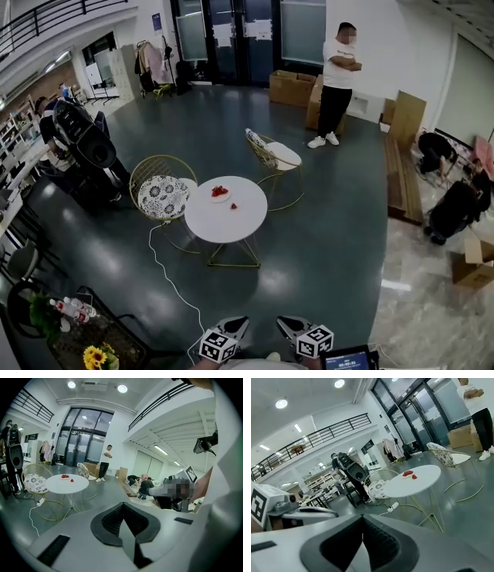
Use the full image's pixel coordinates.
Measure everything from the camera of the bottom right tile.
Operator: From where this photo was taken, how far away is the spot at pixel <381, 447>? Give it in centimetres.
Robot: ~562.6 cm
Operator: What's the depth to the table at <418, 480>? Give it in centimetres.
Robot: ~68.6 cm
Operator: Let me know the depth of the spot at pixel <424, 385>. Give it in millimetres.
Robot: ~2570 mm
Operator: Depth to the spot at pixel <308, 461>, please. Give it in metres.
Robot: ~4.242 m
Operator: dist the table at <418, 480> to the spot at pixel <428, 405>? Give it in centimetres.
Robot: ~397.3 cm
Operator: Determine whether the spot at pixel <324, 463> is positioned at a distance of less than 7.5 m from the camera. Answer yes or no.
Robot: yes
